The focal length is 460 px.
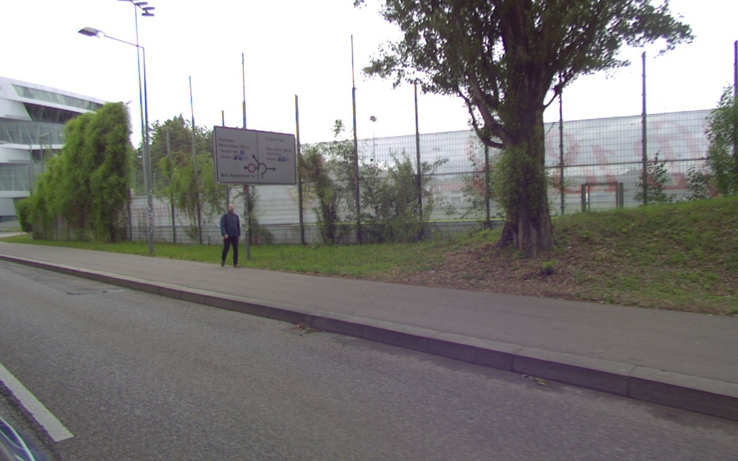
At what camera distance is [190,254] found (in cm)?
1724

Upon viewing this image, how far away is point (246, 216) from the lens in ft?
63.5

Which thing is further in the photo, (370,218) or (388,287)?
(370,218)

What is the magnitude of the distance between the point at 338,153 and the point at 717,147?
12760mm

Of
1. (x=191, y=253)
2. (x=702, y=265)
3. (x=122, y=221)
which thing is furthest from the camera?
(x=122, y=221)

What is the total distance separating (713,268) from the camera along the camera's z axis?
24.8 ft

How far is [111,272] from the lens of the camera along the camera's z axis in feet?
43.4

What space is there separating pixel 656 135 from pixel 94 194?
29.6m

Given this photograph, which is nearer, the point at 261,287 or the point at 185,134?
the point at 261,287

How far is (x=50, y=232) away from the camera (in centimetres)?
3662

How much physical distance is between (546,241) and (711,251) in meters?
2.83

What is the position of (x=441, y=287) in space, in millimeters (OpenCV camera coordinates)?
(1348, 1022, 8496)

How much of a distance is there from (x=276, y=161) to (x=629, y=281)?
11885 mm

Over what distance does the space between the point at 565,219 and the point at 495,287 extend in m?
3.56

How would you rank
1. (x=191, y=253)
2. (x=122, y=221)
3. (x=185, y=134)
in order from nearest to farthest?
(x=191, y=253) → (x=122, y=221) → (x=185, y=134)

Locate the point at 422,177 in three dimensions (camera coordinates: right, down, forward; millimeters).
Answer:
(1964, -1883, 16818)

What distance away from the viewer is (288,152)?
54.0 feet

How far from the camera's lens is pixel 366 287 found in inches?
346

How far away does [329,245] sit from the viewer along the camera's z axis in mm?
17732

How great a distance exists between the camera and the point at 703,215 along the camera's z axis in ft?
29.1

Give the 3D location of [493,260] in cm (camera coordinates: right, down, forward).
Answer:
(263, 62, 960)

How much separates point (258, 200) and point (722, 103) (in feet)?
54.1

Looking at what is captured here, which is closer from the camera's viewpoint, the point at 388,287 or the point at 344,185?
the point at 388,287
